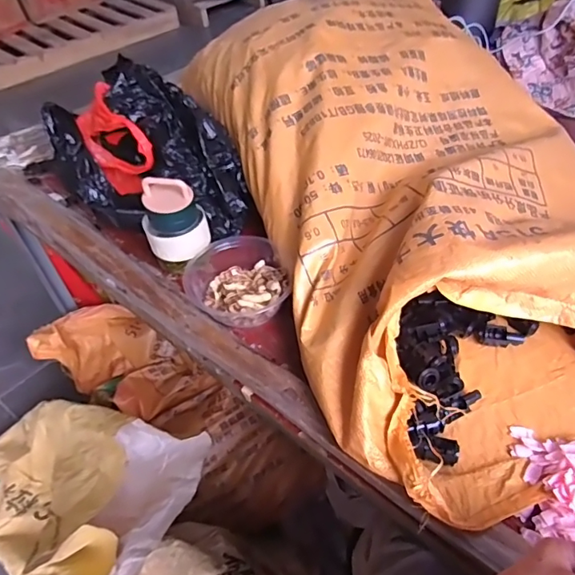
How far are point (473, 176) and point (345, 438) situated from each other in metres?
0.359

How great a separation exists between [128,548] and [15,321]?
104.6 centimetres

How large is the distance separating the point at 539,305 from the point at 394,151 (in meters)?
0.310

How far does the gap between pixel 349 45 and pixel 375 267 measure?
37.0 cm

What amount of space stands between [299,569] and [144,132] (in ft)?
2.668

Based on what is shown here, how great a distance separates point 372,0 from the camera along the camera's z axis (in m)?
0.797

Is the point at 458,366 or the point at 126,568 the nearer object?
the point at 458,366

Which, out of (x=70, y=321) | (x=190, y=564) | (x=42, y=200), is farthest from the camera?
(x=70, y=321)

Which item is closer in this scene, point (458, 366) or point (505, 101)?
point (458, 366)

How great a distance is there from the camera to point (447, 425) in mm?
503

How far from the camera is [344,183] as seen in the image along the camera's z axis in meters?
0.610

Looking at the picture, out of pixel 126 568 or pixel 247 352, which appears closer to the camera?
pixel 247 352

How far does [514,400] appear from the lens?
515 mm

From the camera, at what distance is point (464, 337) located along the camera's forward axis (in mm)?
574

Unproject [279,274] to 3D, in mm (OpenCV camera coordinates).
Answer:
(-7, -17, 647)

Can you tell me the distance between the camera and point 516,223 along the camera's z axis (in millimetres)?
536

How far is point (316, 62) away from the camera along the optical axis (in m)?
0.695

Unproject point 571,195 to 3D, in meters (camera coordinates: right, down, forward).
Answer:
(0.403, -0.132, 0.638)

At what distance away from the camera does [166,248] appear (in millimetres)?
673

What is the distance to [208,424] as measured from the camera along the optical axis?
97.4cm

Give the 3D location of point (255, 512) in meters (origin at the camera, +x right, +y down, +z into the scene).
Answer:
(-0.058, 0.437, 0.939)

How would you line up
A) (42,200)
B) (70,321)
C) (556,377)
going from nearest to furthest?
(556,377) < (42,200) < (70,321)

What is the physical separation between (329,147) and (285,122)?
8.8 cm
